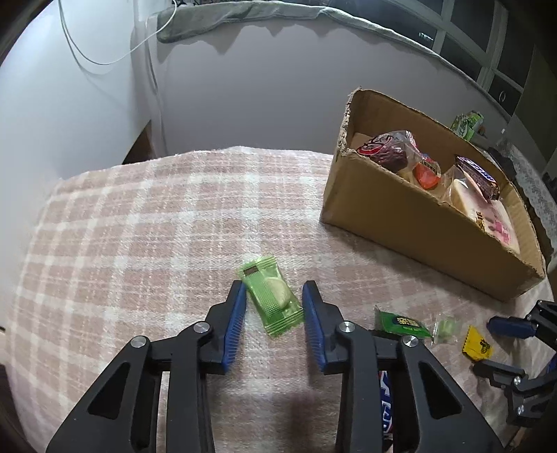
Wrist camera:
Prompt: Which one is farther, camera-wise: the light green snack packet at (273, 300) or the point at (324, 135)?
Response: the point at (324, 135)

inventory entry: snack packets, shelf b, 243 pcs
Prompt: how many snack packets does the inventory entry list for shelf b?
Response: the entry lists 243 pcs.

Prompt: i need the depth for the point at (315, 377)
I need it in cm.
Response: 9.8 cm

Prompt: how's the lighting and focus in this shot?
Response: soft daylight, mostly in focus

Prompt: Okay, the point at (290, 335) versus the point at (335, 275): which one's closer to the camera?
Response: the point at (290, 335)

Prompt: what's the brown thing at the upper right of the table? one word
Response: box

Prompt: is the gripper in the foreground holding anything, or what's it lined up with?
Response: its fingers are on either side of a small light green packet, but it doesn't look gripped yet.

